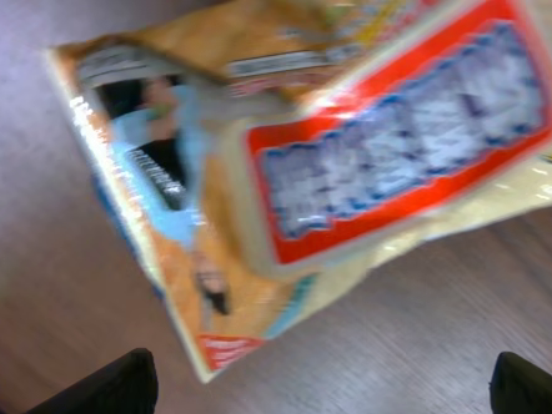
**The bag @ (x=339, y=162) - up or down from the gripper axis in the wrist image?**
up

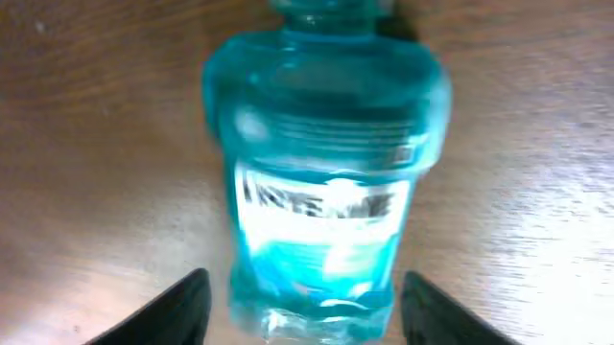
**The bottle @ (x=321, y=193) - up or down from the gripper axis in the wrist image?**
up

